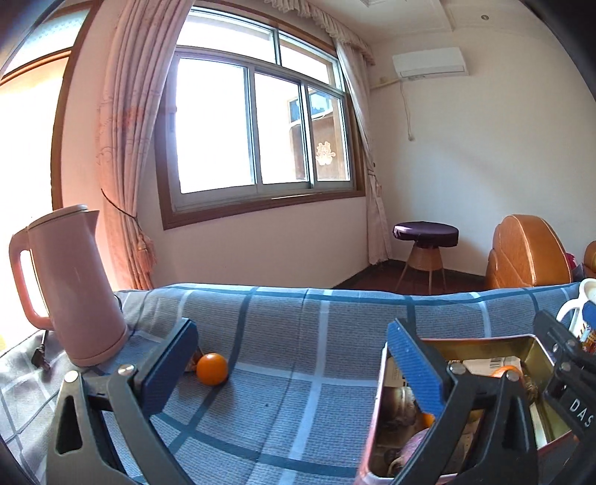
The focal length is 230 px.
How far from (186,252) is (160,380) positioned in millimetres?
1092

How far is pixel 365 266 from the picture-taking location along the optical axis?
230.8cm

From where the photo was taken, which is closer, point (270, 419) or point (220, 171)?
point (270, 419)

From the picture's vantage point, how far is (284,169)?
5.117ft

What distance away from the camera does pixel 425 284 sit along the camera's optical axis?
5.763 ft

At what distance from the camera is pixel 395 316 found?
23.8cm

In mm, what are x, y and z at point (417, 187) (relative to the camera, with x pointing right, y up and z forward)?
(1301, 700, 2016)

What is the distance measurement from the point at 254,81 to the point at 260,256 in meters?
1.188

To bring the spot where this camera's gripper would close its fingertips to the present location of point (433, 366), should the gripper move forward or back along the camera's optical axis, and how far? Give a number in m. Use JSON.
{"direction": "back", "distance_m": 0.064}

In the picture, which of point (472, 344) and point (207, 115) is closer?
point (472, 344)

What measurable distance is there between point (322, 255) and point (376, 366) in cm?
158.2

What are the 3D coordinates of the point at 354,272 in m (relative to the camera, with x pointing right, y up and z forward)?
(0.624, -0.166, 2.182)

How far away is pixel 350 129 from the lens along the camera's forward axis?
192.3cm

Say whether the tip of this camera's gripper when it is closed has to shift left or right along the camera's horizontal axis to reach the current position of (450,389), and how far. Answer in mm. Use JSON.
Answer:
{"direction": "right", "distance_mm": 56}

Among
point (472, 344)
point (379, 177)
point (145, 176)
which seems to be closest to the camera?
point (472, 344)

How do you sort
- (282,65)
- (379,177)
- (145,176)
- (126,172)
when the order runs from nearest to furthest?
(126,172) → (145,176) → (282,65) → (379,177)

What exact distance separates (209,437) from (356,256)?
2.134m

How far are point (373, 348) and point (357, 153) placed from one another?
84.75 inches

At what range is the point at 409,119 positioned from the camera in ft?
5.981

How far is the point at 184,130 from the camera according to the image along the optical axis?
39.29 inches

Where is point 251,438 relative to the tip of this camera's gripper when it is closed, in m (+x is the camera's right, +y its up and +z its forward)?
(-0.034, -0.126, 0.020)

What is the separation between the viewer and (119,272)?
0.769 m

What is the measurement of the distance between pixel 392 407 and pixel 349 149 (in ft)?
7.237

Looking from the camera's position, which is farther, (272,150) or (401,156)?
(401,156)

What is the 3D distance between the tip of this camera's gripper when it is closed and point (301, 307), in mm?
146

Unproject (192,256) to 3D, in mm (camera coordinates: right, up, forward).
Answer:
(-499, -6, 1078)

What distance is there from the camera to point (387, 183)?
7.298 feet
